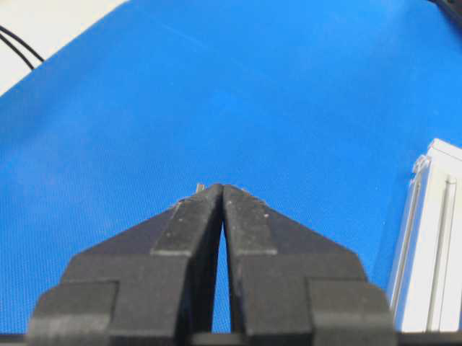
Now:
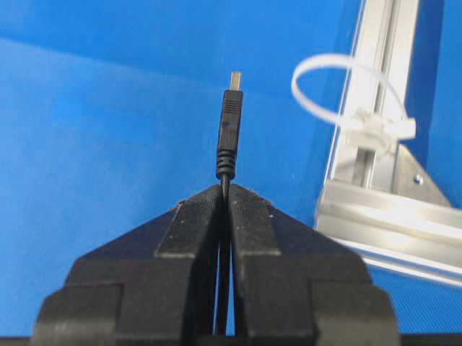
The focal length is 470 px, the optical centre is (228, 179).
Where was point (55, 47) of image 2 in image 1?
out of view
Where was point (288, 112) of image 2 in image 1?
out of view
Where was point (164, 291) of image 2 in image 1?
on the gripper
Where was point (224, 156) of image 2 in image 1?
out of view
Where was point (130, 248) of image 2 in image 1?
on the gripper
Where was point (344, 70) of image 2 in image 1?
out of view
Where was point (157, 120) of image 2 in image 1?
out of view
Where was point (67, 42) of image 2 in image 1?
out of view
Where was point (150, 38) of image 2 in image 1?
out of view
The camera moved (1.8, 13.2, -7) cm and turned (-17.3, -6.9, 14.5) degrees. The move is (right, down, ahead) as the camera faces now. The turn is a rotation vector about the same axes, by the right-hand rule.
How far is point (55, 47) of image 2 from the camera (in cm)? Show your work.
Match in image 1: out of view, so can't triangulate
Depth ≈ 28.6 cm
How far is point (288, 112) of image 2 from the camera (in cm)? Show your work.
Match in image 1: out of view, so can't triangulate
Depth ≈ 26.6 cm
